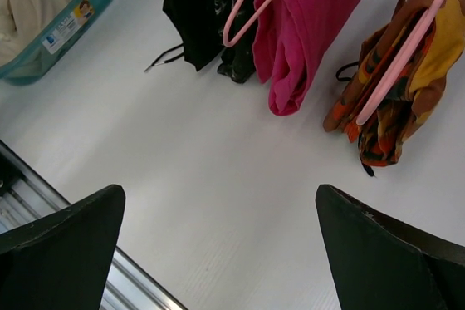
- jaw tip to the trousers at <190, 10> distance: 34.5 cm
